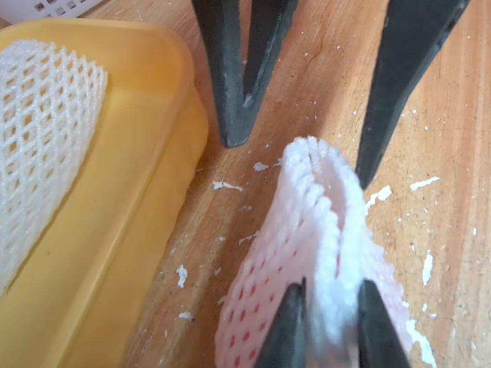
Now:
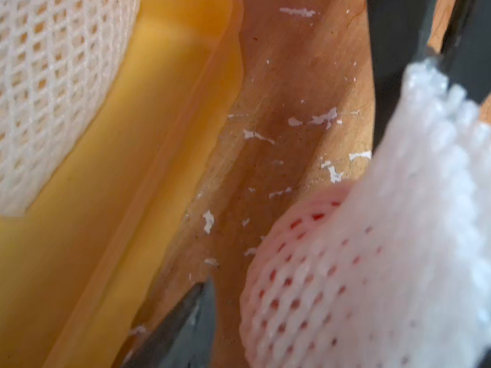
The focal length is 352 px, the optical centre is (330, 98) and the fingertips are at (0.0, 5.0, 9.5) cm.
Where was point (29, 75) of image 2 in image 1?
[1, 160]
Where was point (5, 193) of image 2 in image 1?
out of view
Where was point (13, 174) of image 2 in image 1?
out of view
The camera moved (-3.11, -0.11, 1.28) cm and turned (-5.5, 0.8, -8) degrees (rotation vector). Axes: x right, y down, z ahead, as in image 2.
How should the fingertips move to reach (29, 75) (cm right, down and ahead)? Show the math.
In image 1: (1, 160)
Lens distortion: small
With the camera's turn undone = (1, 160) rotated by (5.5, -0.8, 8) degrees = (-9, 80)
Disparity in x = -9 − 29 = -38 px
Pixels from centre = -9 − 330 = -339 px
Depth = (focal length × move right − pixels from centre × move ahead) ÷ disparity = (352 × (-3.11) − (-339) × 1.28) ÷ (-38) = (-1094.72 − (-433.92)) ÷ (-38) = -660.8 ÷ (-38) = 17.4 cm
Right of the camera = (x − centre x) × depth ÷ focal length = (29 − 330) × 17.4 ÷ 352 = -14.9 cm
Down from the camera = (y − centre y) × depth ÷ focal length = (75 − 98) × 17.4 ÷ 352 = -1.1 cm
Offset = (right, down, depth) − fingertips = (-14.9, -1.1, 17.4) − (0.0, 5.0, 9.5) = (-14.9, -6.1, 7.9) cm
If I closed now, would that point be between the fingertips? no
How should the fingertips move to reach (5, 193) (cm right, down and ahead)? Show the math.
In image 1: out of view, so can't triangulate
Estimated depth ≈ 17.1 cm
Right of the camera ≈ -15.8 cm
Down from the camera ≈ 4.3 cm
Offset = (right, down, depth) − fingertips = (-15.8, 4.3, 17.1) − (0.0, 5.0, 9.5) = (-15.8, -0.7, 7.6) cm
If I closed now, would that point be between the fingertips? no
